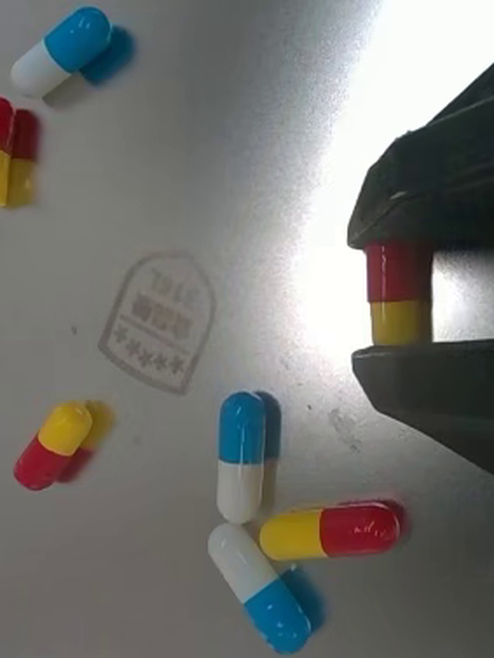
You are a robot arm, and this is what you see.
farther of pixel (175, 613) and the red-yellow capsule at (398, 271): pixel (175, 613)
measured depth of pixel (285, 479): 11.1 cm
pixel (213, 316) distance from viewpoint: 11.7 cm
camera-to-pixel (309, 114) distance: 10.9 cm
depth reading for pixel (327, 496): 10.8 cm
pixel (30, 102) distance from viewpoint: 13.5 cm
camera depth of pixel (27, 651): 13.3 cm
